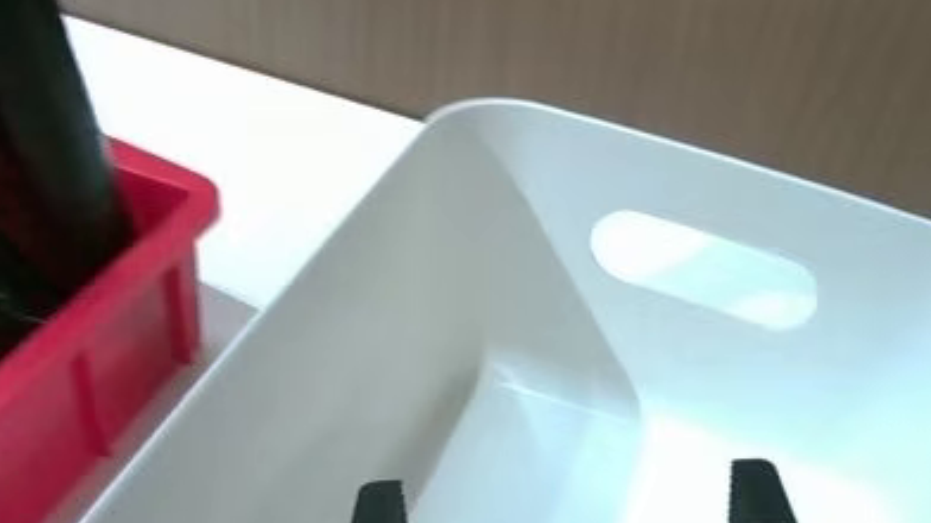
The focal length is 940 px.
- object length the oval handle cutout (mm): 79
- sensor-to-oval handle cutout distance (mm): 320
